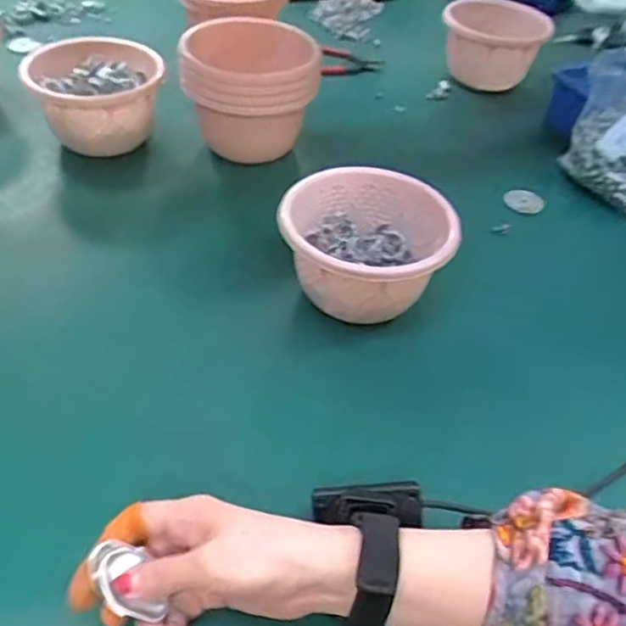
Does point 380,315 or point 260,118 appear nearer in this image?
point 380,315

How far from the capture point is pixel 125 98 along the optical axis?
692mm

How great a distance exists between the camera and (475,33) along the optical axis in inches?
36.54

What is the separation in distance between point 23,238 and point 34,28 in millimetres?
509

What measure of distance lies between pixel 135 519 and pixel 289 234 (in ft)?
0.82

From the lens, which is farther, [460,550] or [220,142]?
[220,142]

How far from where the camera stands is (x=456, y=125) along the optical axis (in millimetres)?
921

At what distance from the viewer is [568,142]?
2.625 feet

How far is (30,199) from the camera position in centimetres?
69.1

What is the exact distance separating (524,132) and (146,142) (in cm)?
49.0

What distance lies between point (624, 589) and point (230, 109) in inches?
22.48

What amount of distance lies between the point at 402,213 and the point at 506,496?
0.38m

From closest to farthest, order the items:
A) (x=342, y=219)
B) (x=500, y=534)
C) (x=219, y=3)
1. (x=500, y=534)
2. (x=342, y=219)
3. (x=219, y=3)

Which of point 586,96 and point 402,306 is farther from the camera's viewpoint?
point 586,96

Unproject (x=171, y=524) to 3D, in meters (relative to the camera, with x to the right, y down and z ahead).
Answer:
(-0.080, 0.120, 0.371)

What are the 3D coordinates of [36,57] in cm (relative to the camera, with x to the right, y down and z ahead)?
(-30.3, -28.1, 71.7)

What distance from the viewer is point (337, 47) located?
1056 mm

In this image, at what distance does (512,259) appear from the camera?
0.72m

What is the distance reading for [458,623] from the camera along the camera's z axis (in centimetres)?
36.2

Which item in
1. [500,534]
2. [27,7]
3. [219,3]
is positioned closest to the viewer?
[500,534]

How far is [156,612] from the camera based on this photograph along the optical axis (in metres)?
0.36

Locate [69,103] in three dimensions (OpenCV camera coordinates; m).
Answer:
(-0.252, -0.217, 0.676)

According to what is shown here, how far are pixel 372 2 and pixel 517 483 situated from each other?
2.951ft
